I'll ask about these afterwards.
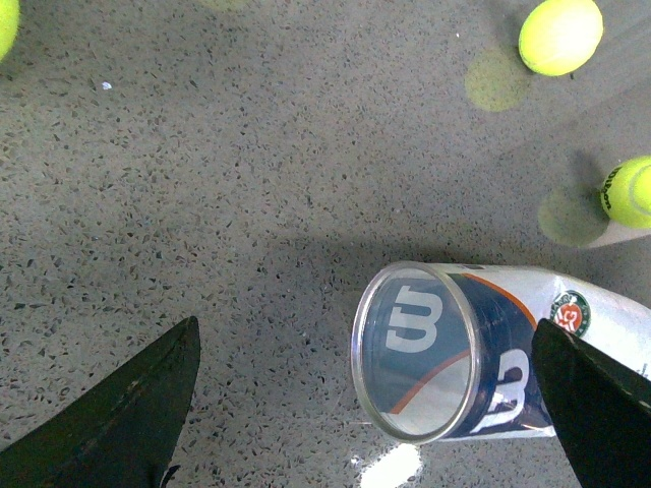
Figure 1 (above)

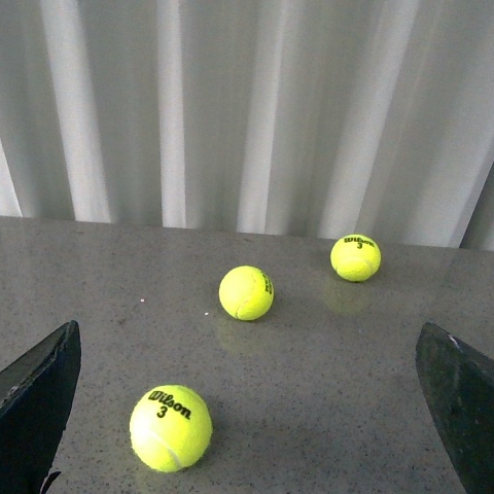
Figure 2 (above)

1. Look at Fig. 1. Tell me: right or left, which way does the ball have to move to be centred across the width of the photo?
left
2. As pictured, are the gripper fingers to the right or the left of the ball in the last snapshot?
right
